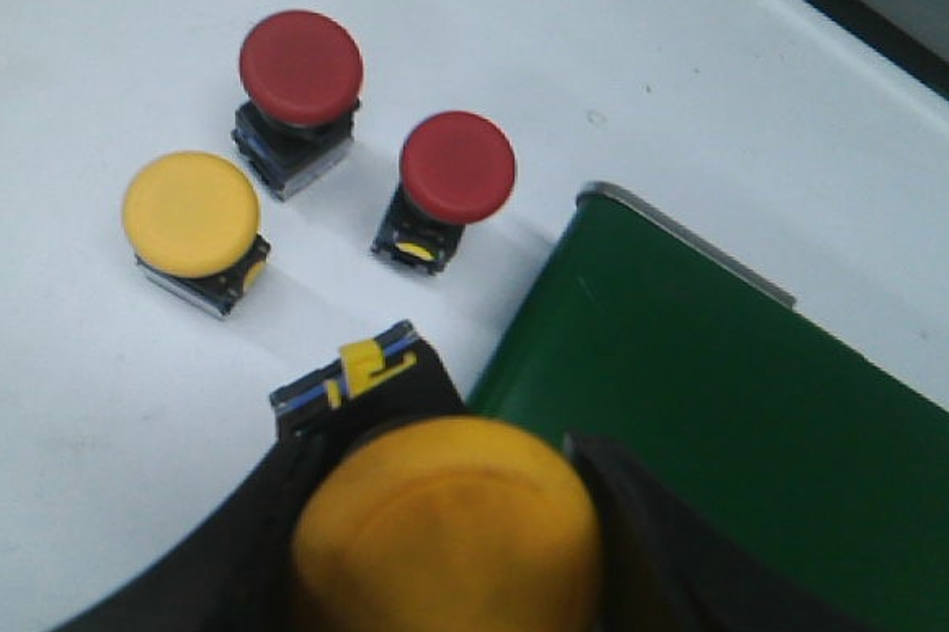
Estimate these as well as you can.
Is a rightward sweep from the image centre the one that risks meeting the yellow button located at (190, 204)?
1. yes
2. no
-> 2
If you had to point to where the yellow button located at (190, 204) isn't, would you point right or left of centre?
1. left
2. right
-> 2
